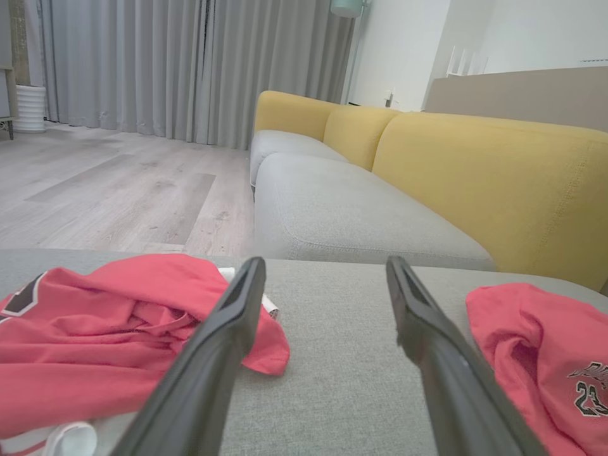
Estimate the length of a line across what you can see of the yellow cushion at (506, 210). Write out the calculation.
Actual size ≈ 41.2 cm
Edges: (496, 264), (523, 121)
Size in pixels = √((523 − 496)² + (264 − 121)²) = 146 px
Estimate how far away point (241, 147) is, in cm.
353.9
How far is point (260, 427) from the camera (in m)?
0.203
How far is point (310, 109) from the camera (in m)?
2.687
